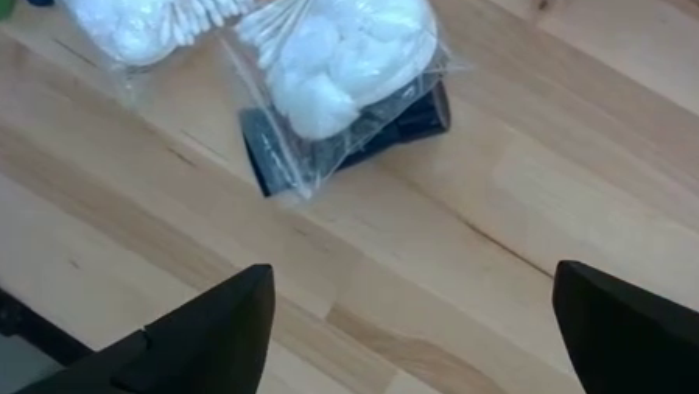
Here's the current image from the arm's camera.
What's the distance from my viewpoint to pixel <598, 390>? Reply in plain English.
Depth: 96 millimetres.
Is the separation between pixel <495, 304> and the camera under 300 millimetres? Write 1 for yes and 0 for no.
1
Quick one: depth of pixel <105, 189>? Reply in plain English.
Estimated at 290 millimetres.
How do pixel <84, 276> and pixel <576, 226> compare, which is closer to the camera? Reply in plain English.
Closer: pixel <576, 226>
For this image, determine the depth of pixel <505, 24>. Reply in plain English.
About 227 millimetres.
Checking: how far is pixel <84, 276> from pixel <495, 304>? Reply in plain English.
Around 232 millimetres.
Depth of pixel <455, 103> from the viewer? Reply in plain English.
Approximately 238 millimetres.
